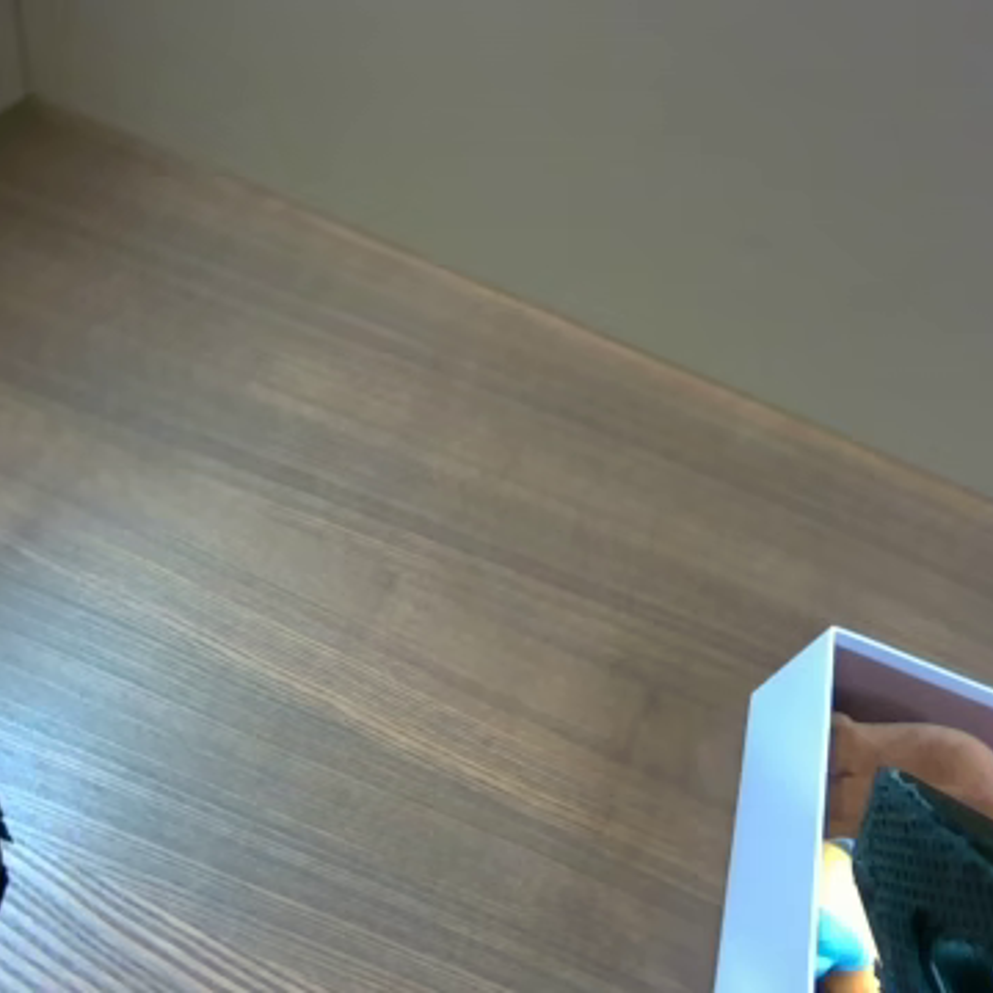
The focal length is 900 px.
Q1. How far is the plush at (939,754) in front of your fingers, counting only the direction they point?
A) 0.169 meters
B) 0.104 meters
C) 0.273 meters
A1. C

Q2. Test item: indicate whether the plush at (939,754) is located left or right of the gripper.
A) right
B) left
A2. A

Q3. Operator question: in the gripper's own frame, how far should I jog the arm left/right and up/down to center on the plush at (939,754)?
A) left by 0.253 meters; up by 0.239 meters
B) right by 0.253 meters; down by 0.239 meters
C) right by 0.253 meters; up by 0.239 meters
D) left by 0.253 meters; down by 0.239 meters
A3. B

